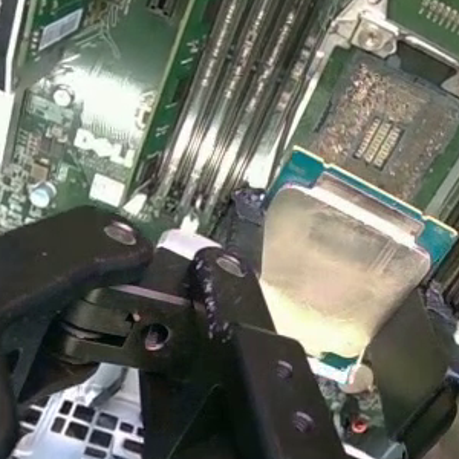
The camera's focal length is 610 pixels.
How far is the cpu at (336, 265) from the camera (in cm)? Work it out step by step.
Actual span ~ 3.9 cm
Opposite edges: (263, 225), (400, 301)
Span in the image = sqrt((400 - 263)**2 + (301 - 225)**2) = 157 px
Depth = focal length * actual span / span in the image = 610 * 3.9 / 157 = 15.2 cm
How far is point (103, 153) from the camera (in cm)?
25.2
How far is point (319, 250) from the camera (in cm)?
14.3
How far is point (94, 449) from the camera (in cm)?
32.5
